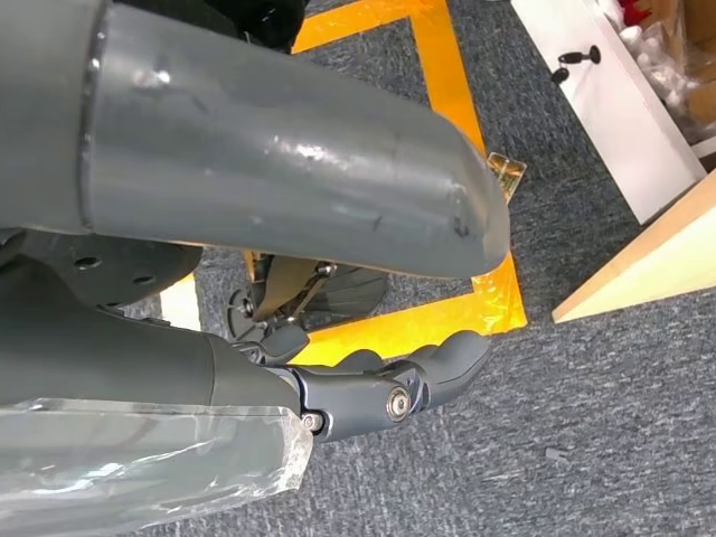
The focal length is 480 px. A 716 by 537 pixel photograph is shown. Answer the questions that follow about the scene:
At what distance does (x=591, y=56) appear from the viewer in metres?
0.611

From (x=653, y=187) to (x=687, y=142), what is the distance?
0.060 m

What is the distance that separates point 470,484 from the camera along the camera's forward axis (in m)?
0.634

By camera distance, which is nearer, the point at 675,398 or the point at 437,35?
the point at 675,398

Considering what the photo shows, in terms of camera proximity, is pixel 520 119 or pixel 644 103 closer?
pixel 644 103

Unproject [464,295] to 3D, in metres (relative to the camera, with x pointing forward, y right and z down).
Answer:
(0.692, 0.153, 0.039)

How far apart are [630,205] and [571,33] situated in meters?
0.247

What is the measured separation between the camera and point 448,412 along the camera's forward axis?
66.1cm

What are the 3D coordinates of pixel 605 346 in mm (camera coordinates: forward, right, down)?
(638, 329, 103)

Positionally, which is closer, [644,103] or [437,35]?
[644,103]

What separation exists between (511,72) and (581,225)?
266 millimetres

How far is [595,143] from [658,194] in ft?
0.448

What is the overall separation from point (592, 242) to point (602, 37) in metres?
0.260

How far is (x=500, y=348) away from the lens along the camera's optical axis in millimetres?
665

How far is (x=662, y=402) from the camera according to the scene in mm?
610

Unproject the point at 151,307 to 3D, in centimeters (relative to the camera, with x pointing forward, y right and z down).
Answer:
(79.2, -34.1, 6.4)

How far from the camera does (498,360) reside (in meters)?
0.662

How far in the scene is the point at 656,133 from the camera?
55.2cm

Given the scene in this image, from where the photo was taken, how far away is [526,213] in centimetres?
69.9

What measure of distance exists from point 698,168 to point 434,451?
0.465m

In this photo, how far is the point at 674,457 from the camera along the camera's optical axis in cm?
59.3
